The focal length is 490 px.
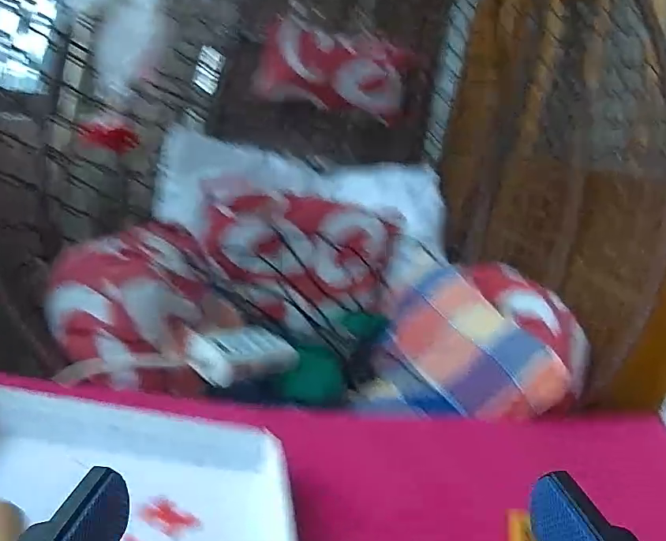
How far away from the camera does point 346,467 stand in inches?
15.79

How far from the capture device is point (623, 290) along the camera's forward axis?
0.66m

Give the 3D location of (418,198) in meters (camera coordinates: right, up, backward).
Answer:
(0.177, 0.153, -0.999)

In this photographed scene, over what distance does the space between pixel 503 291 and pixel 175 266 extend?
17.95 inches

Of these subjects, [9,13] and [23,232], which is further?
[23,232]

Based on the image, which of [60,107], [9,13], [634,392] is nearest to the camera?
[9,13]

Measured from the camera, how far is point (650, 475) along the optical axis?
0.47m

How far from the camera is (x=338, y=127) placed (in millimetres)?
1075

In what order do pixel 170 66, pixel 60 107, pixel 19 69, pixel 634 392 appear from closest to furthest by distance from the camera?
1. pixel 19 69
2. pixel 60 107
3. pixel 634 392
4. pixel 170 66

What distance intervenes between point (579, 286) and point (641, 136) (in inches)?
11.31

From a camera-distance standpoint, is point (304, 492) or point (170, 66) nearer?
point (304, 492)

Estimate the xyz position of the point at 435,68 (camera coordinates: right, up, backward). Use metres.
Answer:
(0.288, 0.586, -1.290)

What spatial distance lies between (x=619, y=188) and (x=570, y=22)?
474 millimetres

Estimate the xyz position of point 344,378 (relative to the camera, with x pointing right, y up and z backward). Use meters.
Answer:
(0.014, -0.134, -0.599)

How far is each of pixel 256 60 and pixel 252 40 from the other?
0.04 metres

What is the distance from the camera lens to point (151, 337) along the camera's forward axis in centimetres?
46.9

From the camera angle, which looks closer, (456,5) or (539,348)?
(539,348)

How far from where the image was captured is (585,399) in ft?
1.94

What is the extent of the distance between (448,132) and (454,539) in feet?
3.46

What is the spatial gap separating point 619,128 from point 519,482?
25.40 inches

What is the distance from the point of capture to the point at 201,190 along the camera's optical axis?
0.85m

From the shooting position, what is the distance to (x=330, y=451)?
42.1cm

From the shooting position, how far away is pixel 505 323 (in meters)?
0.62
